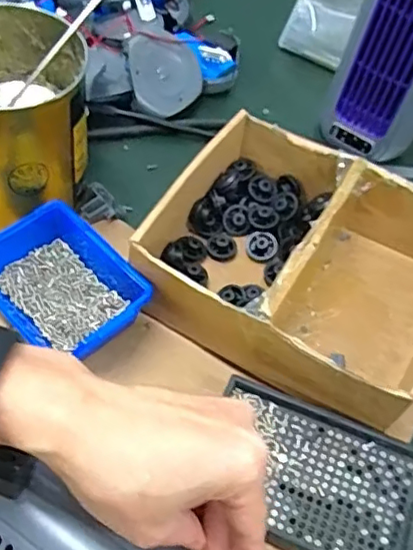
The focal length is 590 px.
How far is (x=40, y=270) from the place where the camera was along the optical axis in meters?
0.428

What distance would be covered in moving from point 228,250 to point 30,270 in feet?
0.502

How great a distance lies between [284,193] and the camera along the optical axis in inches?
19.18

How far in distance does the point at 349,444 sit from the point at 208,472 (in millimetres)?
179

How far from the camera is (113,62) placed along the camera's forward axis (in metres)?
0.552

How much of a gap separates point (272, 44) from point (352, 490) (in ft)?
1.581

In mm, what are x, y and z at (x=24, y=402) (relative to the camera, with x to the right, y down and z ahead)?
(-70, 49, 213)

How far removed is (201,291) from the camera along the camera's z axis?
1.232 ft

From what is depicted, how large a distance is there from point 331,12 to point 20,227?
384mm

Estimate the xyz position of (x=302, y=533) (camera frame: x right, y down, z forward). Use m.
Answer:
(0.056, 0.155, 0.344)

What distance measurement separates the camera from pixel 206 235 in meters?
0.481

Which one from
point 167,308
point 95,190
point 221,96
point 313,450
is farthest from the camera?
point 221,96

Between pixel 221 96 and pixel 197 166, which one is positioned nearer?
pixel 197 166

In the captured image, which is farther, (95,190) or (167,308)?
(95,190)

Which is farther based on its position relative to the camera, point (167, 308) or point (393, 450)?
point (167, 308)

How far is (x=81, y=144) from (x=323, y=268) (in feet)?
0.681

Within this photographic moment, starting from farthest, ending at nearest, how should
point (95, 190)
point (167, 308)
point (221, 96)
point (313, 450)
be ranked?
point (221, 96), point (95, 190), point (167, 308), point (313, 450)

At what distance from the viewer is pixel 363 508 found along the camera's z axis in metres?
0.362

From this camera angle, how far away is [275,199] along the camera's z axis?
486 millimetres

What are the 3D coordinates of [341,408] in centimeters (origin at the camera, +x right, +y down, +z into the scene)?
(8.5, 8.8, 38.4)

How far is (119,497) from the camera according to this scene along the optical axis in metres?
0.223

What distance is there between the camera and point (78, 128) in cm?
42.1

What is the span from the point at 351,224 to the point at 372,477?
0.209 m
